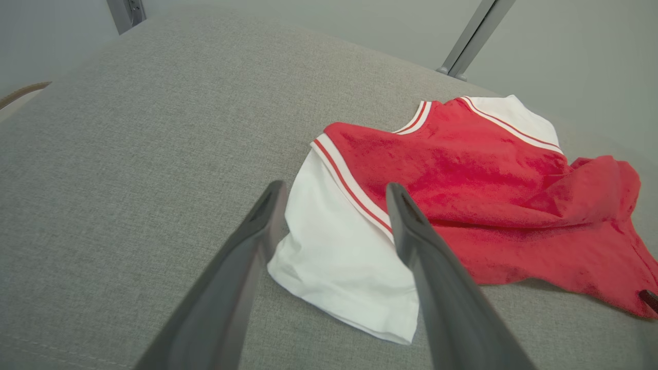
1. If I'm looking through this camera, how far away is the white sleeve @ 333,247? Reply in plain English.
Looks like 200 millimeters.
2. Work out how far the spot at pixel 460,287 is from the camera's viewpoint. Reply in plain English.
About 63 millimeters.
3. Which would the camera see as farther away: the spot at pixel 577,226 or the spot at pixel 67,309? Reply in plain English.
My answer is the spot at pixel 577,226.
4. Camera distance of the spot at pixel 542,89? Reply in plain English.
The spot at pixel 542,89 sits about 761 millimeters away.
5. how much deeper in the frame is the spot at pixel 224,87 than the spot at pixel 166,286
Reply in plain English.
Around 108 millimeters deeper.
